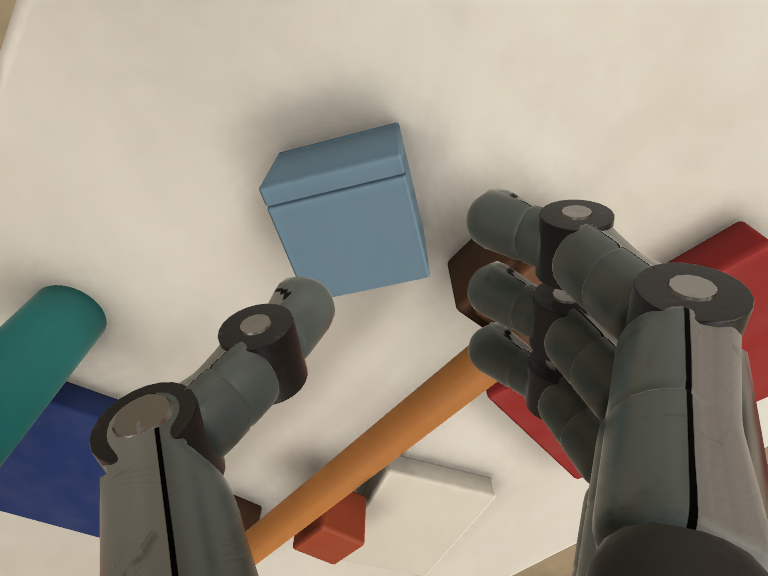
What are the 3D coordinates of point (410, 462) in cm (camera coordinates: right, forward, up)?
(2.6, 47.8, -17.4)

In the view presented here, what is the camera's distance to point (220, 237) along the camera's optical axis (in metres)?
0.344

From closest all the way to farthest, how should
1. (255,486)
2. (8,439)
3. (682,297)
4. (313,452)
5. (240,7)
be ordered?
(682,297) < (240,7) < (8,439) < (313,452) < (255,486)

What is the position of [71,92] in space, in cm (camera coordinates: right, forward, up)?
(-18.9, 28.9, 11.8)

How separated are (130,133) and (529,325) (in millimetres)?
295

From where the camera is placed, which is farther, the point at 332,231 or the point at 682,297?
the point at 332,231

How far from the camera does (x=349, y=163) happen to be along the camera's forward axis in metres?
0.254

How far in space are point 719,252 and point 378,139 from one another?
0.245 meters

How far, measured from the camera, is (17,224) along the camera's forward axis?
0.339 m

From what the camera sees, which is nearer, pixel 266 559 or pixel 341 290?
pixel 341 290

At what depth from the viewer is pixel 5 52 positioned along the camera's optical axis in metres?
0.278

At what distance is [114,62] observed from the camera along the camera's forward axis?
0.280m

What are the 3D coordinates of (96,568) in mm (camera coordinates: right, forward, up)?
(-371, 617, -362)

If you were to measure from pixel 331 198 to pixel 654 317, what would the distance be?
0.215 metres

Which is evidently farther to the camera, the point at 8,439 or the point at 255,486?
the point at 255,486

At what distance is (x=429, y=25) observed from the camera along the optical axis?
26.8 centimetres

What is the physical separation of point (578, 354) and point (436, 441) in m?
0.404

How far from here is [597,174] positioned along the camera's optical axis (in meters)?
0.316

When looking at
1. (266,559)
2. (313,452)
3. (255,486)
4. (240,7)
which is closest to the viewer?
(240,7)

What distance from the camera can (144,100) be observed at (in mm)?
292

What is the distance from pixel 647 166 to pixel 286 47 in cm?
23.9

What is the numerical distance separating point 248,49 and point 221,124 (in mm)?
49

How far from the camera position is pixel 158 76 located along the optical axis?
0.284 metres
